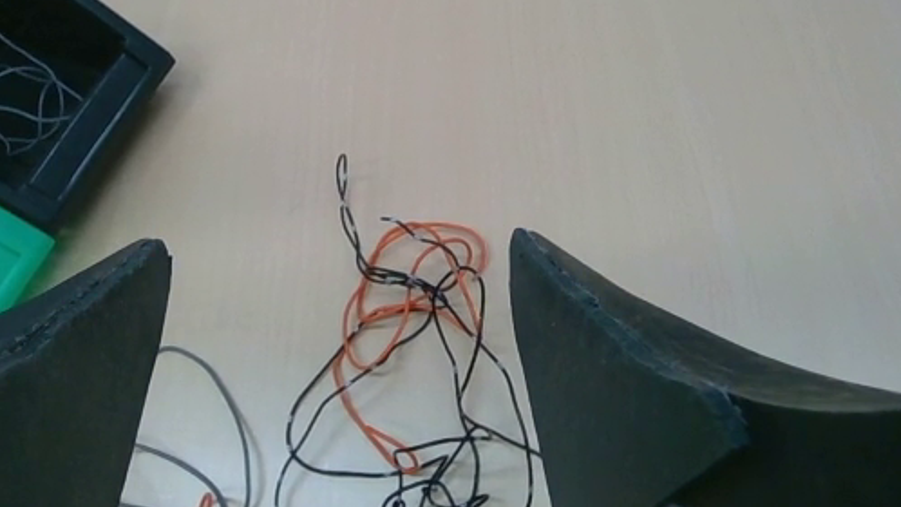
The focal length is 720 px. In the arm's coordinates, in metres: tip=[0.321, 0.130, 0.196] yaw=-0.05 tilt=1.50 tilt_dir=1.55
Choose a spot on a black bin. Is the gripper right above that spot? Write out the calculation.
Black bin: at (15, 96)
Where the gripper would land: (480, 449)
Error right in the image ~ -0.282 m
Error up in the image ~ 0.238 m
Image right, in the arm's axes = (cos(yaw), sin(yaw)) = (cos(-0.05), sin(-0.05)) = (0.999, -0.050)
Image up, in the arm's axes = (-sin(yaw), cos(yaw)) = (0.050, 0.999)
Move = error right * image right + error up * image up = -0.282 * (0.999, -0.050) + 0.238 * (0.050, 0.999) = (-0.270, 0.252) m
New position = tip + move = (0.321, 0.130) + (-0.270, 0.252) = (0.051, 0.382) m
Distance to move = sqrt((-0.270)**2 + 0.252**2) = 0.369 m
Lined up (within 0.02 m)? 0.369 >= 0.02, so no
